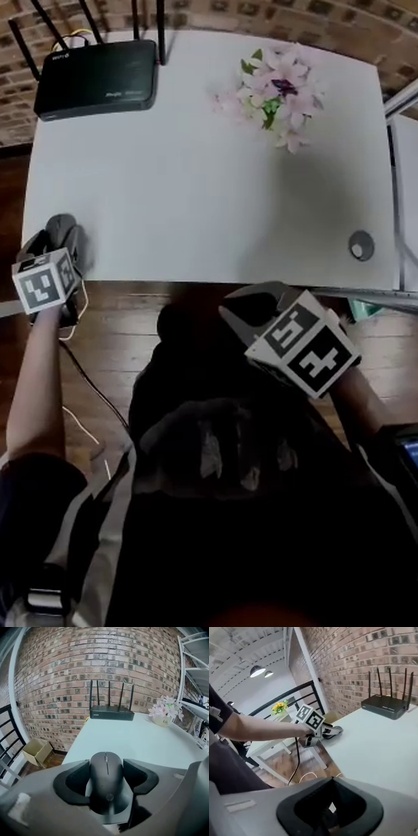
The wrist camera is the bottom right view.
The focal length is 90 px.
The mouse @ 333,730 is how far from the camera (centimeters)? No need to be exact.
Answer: 38 cm
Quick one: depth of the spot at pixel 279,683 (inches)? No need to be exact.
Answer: 179 in
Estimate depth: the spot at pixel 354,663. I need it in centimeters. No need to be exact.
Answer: 63 cm
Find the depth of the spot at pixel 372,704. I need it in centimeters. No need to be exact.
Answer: 42 cm
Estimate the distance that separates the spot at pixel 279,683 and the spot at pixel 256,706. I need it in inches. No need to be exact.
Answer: 70 in
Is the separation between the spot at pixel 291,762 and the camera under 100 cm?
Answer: no
